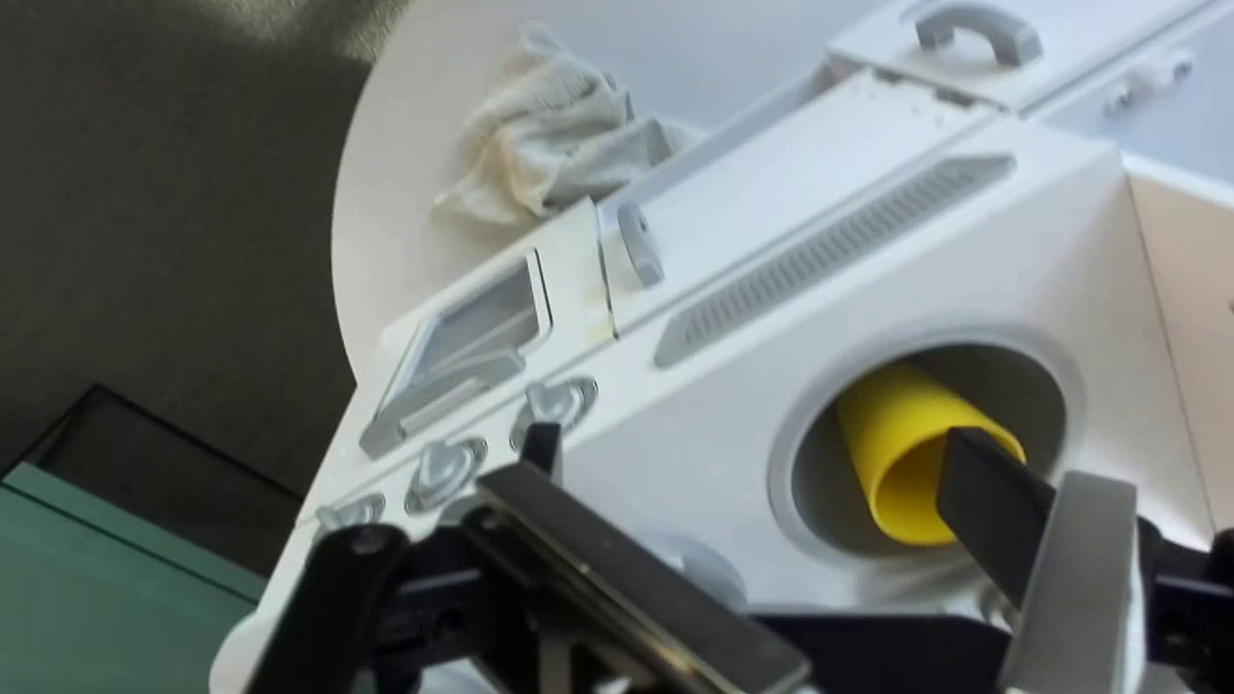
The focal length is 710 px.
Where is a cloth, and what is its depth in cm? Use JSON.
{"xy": [569, 126], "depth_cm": 67.1}
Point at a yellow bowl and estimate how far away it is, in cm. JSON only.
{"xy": [892, 425], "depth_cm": 34.2}
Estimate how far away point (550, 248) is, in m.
0.61
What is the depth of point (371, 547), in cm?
10.0
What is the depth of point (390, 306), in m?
0.77
